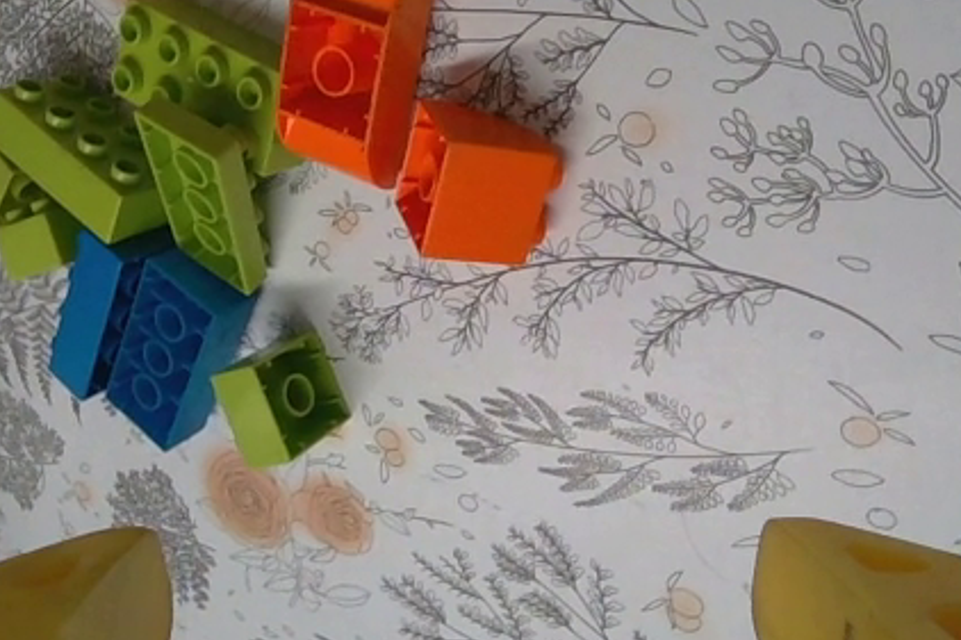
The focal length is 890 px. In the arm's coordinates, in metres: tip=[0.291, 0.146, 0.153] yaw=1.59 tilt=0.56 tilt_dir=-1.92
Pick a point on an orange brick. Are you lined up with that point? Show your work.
Orange brick: pixel (477, 181)
Going straight down, the gripper lands at: (753, 247)
Offset right in the image ≈ -0.061 m
Offset up in the image ≈ 0.016 m
Image right, in the arm's axes = (cos(yaw), sin(yaw)) = (cos(1.59), sin(1.59)) = (-0.019, 1.000)
Image up, in the arm's axes = (-sin(yaw), cos(yaw)) = (-1.000, -0.019)
Move = offset right · image right + offset up · image up = -0.061 · (-0.019, 1.000) + 0.016 · (-1.000, -0.019) = (-0.015, -0.061) m
Goal = tip + move = (0.291, 0.146) + (-0.015, -0.061) = (0.276, 0.085) m
Length of the move = √((-0.015)² + (-0.061)²) = 0.063 m
Lined up (within 0.02 m)? 0.063 ≥ 0.02, so no
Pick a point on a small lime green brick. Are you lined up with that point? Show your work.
Small lime green brick: pixel (278, 395)
Going straight down, the gripper lands at: (753, 247)
Offset right in the image ≈ -0.132 m
Offset up in the image ≈ -0.057 m
Image right, in the arm's axes = (cos(yaw), sin(yaw)) = (cos(1.59), sin(1.59)) = (-0.019, 1.000)
Image up, in the arm's axes = (-sin(yaw), cos(yaw)) = (-1.000, -0.019)
Move = offset right · image right + offset up · image up = -0.132 · (-0.019, 1.000) + (-0.057) · (-1.000, -0.019) = (0.060, -0.131) m
Goal = tip + move = (0.291, 0.146) + (0.060, -0.131) = (0.351, 0.015) m
Length of the move = √(0.060² + (-0.131)²) = 0.144 m
Lined up (within 0.02 m)? 0.144 ≥ 0.02, so no
